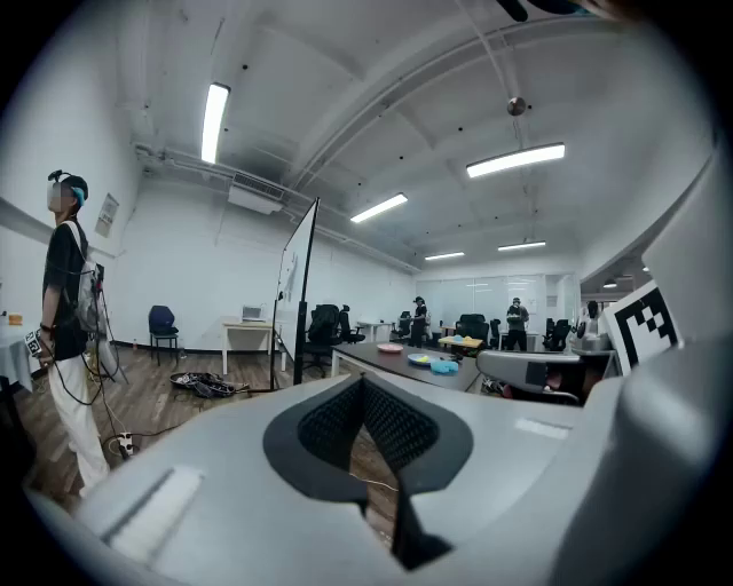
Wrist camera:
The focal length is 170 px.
Estimate depth: the surface at column 458, row 262. Roughly is fine. Around 5.5 m.
Depth reading at the surface at column 416, row 375? Roughly is fine. Around 1.0 m.
What is the distance between the camera and the surface at column 410, row 158? Roughly is fine. Around 2.4 m.
Estimate the camera's range to the surface at column 470, row 323. Roughly is fine. Around 3.1 m.
what is distance between the surface at column 265, row 250 and the surface at column 470, row 323
Roughly is fine. Around 4.3 m.
